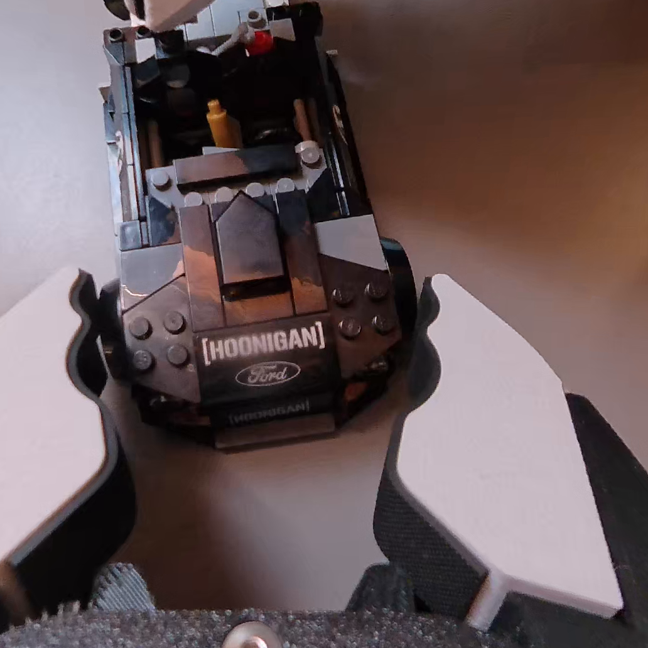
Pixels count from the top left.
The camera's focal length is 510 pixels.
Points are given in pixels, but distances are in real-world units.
**Tell me how far it is between pixel (x=626, y=260) and pixel (x=16, y=106).**
7.9 inches.

**What's the distance between pixel (x=546, y=262) and pixel (x=590, y=478)?**
3.8 inches.

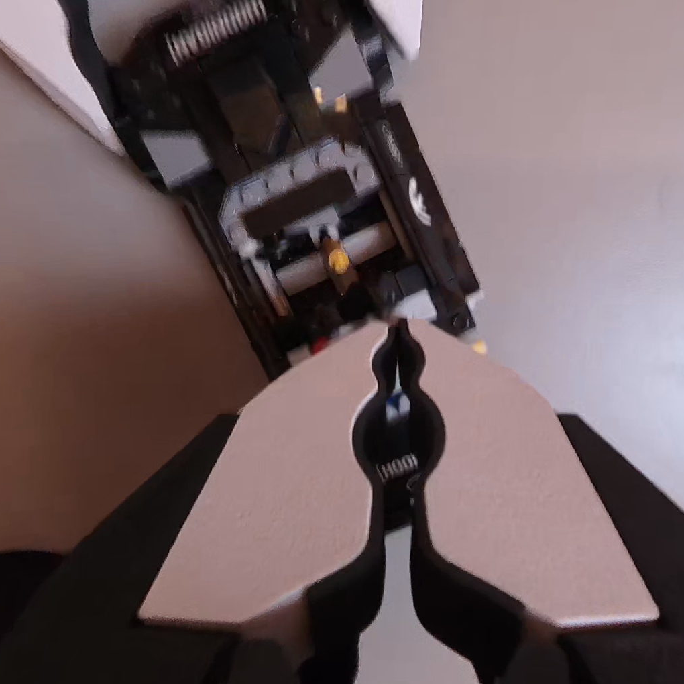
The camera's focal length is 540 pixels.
**Tell me how far it is between pixel (x=259, y=211) and pixel (x=544, y=520).**
4.5 inches.

**What's the distance between pixel (x=226, y=304) and pixel (x=241, y=150)?**
2.2 inches.

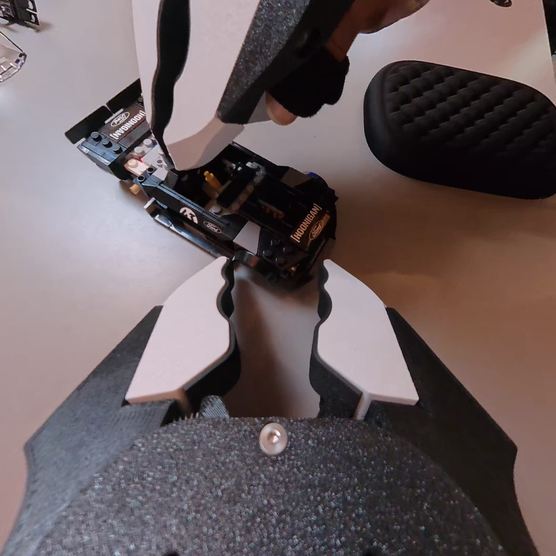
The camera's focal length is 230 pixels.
**Tell me how far it is between pixel (x=479, y=450) and pixel (x=55, y=59).**
13.7 inches.

**What's the distance between pixel (x=234, y=405) and pixel (x=551, y=499)?**
7.3 inches.

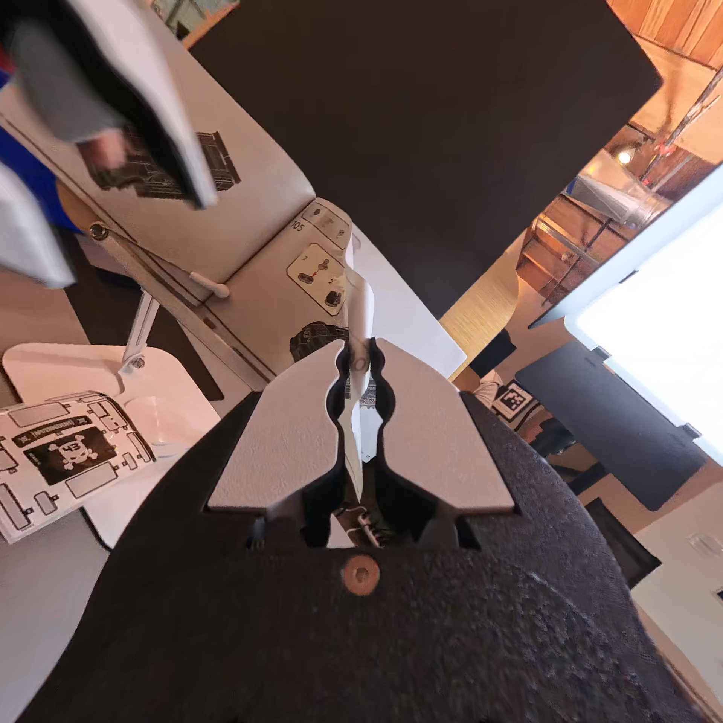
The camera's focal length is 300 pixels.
**Tell me how far it is between pixel (x=624, y=279) and pixel (x=687, y=370).**
3.9 inches.

**What's the distance between pixel (x=688, y=231) and pixel (x=76, y=446)?**
19.9 inches.

